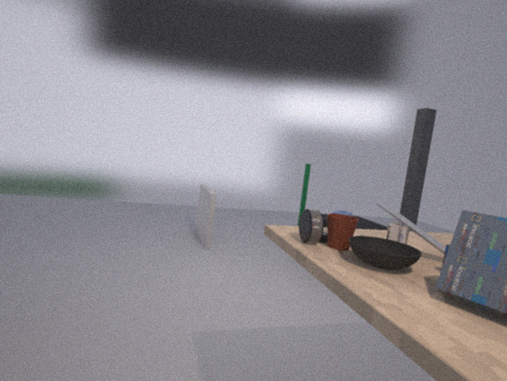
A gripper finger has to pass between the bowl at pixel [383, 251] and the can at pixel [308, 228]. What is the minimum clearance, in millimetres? 67 mm.
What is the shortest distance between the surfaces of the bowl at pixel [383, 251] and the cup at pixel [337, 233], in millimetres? 15 mm.
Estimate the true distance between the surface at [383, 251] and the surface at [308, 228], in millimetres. 180 mm.
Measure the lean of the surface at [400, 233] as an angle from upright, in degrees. 0 deg.
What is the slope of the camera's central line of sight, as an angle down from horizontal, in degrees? 6 deg.
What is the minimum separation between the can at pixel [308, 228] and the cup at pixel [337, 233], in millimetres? 14 mm.
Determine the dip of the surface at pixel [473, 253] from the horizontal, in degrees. 64 deg.
